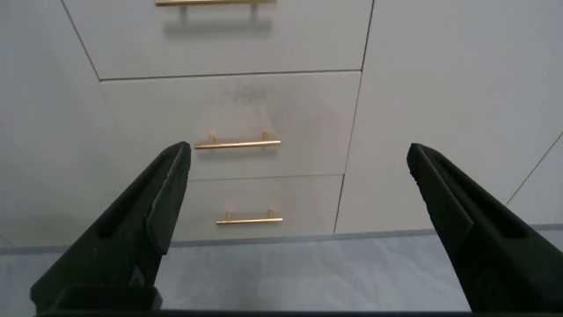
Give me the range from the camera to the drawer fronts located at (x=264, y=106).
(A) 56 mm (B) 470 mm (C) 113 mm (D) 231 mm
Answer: B
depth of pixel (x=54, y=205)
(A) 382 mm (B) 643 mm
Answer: B
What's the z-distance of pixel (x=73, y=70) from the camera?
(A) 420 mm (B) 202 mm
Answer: A
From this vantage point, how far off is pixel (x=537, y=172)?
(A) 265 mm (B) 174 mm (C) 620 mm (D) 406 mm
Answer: C
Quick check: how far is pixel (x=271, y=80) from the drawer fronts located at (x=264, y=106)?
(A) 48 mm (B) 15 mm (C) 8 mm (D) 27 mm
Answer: A
